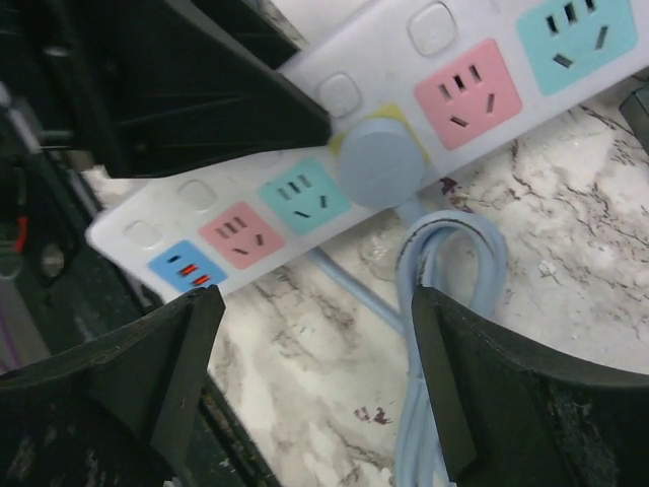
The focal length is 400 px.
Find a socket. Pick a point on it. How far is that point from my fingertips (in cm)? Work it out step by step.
Where the fingertips would meet: pixel (312, 298), depth ≈ 14.9 cm
Socket: pixel (239, 233), depth ≈ 20.6 cm
Forward = object depth − fingertip depth = 20.6 − 14.9 = 5.7 cm
Right of the fingertips ≈ -4.0 cm
Down from the fingertips ≈ -2.6 cm
Total distance = √(forward² + right² + down²) = √(5.7² + (-4.0)² + (-2.6)²) = 7.4 cm
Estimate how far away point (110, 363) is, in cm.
8.1
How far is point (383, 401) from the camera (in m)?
0.227
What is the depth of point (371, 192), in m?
0.170
